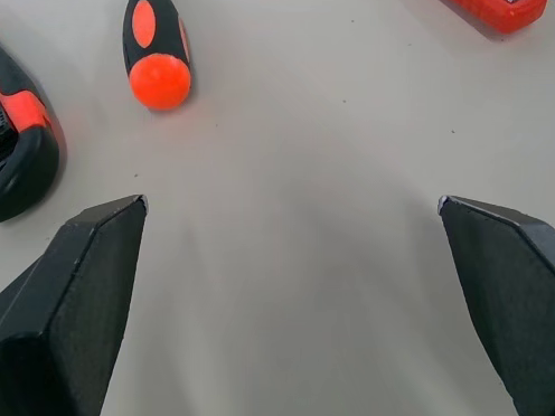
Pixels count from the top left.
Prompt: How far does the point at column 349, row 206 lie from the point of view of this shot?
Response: 12.9 centimetres.

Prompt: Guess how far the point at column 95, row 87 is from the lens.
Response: 17.5 centimetres.

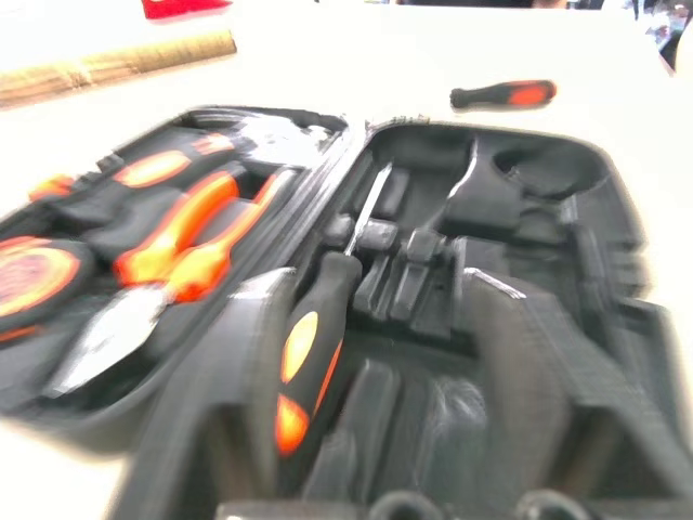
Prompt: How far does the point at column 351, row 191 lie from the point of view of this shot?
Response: 22.8 centimetres.

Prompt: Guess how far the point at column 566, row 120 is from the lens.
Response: 33.2 centimetres.

